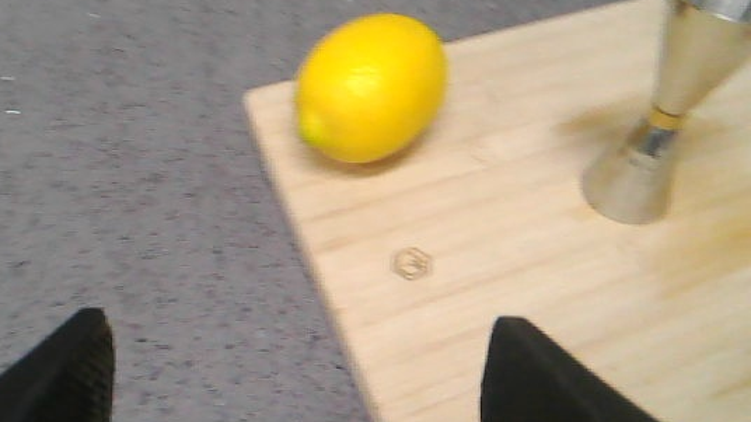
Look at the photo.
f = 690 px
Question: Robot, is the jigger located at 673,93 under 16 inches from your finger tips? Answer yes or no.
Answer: yes

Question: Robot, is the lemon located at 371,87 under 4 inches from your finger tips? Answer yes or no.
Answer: no

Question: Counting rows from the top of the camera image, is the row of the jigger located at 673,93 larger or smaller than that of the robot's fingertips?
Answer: smaller

